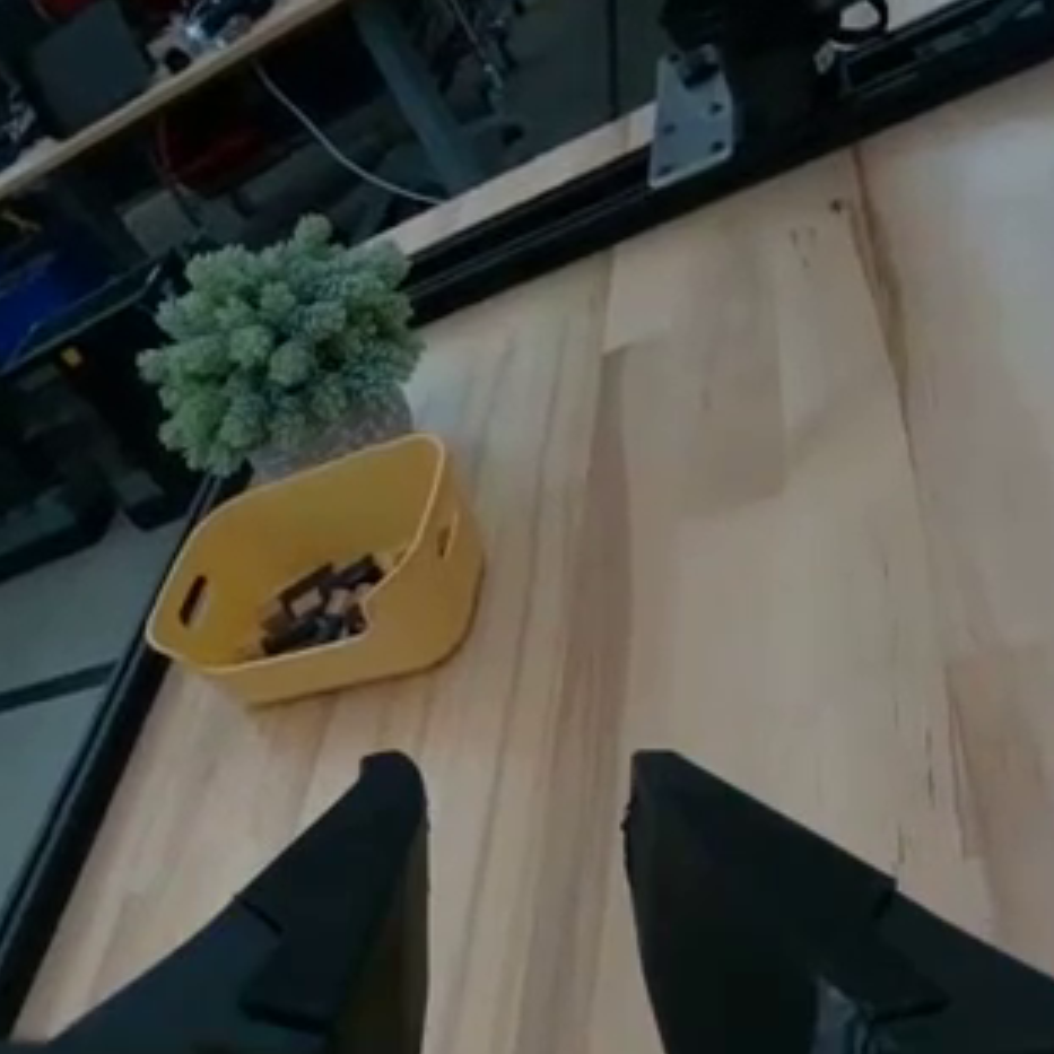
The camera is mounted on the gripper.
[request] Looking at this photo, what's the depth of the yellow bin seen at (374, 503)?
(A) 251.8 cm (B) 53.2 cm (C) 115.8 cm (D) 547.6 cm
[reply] B
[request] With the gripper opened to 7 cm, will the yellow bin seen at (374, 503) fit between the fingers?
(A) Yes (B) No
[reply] B
